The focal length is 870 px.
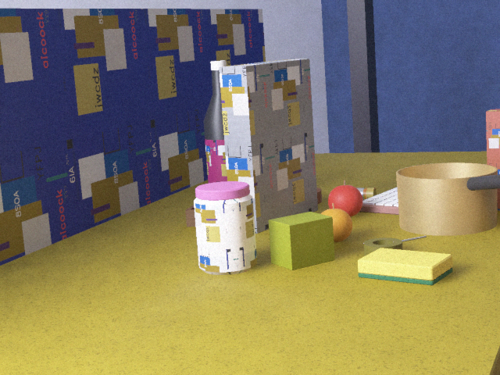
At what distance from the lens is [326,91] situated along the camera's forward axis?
5.305 metres

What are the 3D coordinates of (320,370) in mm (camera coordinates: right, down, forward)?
(73, 190, 902)

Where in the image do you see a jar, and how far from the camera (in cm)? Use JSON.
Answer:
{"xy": [225, 227], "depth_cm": 127.2}

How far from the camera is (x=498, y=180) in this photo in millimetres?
1328

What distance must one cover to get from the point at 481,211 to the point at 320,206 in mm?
391

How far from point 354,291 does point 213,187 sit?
0.884ft

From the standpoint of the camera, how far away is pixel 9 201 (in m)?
1.465

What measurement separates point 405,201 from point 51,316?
24.92 inches

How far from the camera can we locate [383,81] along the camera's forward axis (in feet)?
16.208

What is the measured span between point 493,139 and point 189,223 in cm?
57.8

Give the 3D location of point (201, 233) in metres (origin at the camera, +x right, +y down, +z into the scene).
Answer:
(-0.071, 0.069, 1.290)

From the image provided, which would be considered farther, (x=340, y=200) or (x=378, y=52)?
(x=378, y=52)

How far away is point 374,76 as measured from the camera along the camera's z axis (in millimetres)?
3369

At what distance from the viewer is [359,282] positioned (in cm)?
120.6

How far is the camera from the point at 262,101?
1537 millimetres

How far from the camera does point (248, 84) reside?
150.3cm

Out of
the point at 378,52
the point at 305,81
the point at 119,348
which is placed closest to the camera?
the point at 119,348

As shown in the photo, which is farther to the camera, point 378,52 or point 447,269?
point 378,52
